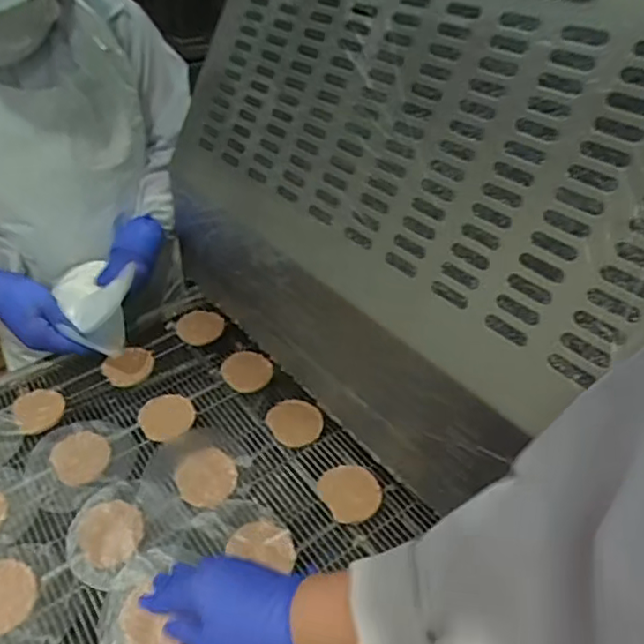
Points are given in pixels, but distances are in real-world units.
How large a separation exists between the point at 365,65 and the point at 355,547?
1.585ft

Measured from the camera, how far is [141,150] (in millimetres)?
927

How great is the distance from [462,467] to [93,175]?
638 mm

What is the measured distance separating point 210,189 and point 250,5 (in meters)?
0.243

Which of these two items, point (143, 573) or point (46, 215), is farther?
point (46, 215)

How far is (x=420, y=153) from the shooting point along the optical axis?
0.545 meters

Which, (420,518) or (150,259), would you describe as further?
(150,259)

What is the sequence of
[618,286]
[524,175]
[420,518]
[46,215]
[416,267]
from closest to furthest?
[618,286], [524,175], [416,267], [420,518], [46,215]

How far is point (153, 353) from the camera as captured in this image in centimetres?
84.9

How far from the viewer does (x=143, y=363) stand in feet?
2.777

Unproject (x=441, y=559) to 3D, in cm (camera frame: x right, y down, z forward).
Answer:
(7.5, 14.9, 38.1)

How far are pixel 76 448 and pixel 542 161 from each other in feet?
1.959

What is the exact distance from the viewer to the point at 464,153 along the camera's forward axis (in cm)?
51.1

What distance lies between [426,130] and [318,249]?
0.153m

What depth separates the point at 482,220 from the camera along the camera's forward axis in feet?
1.612

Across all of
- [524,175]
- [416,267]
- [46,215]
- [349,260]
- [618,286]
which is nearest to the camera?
[618,286]

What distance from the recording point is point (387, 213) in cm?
56.5

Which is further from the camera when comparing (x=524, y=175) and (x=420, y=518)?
(x=420, y=518)

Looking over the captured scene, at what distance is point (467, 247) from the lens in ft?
1.646

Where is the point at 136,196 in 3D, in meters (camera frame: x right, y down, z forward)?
(-0.283, -0.192, 0.930)

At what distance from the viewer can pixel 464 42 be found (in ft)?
1.803

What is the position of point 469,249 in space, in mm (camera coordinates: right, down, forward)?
(121, -60, 499)

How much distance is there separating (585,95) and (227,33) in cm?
48.3
